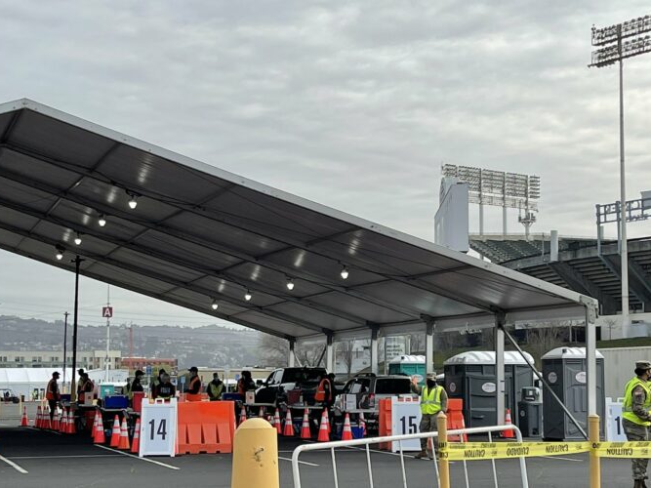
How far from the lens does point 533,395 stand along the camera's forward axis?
28.9m

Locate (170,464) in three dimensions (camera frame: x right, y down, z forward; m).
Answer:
(-2.98, 4.23, 19.48)

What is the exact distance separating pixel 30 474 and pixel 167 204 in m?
7.81

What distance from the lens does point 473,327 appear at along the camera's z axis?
2706 centimetres

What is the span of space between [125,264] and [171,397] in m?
13.1

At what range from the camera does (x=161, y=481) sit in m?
16.2

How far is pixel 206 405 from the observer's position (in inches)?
873

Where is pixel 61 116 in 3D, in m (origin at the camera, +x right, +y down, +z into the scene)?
(-4.57, -2.20, 17.58)

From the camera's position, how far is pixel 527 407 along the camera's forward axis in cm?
2856

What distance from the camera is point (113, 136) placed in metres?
18.0

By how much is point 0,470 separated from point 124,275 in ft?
65.3

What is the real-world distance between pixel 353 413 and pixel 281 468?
9847 millimetres

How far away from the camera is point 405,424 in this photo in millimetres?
22918

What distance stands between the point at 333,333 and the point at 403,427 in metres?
15.5

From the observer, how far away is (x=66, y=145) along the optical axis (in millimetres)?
20090

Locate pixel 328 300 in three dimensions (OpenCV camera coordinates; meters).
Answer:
(0.09, 1.75, 31.60)

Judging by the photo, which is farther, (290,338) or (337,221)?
(290,338)

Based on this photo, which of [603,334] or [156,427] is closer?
[156,427]

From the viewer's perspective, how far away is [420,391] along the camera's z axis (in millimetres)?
22271

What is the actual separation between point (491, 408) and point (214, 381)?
7934mm

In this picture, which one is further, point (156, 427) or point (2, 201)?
point (2, 201)

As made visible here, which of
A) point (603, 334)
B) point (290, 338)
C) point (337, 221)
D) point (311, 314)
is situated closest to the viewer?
point (337, 221)

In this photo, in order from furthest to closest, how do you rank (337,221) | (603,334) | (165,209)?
1. (603,334)
2. (165,209)
3. (337,221)
